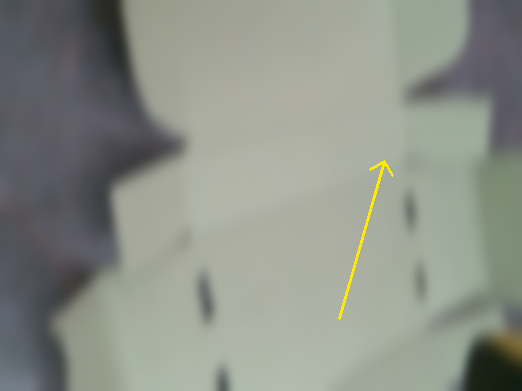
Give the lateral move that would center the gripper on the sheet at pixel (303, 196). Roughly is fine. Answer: 4 centimeters to the right
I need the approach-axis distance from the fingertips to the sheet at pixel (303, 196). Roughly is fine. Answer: 15 centimeters
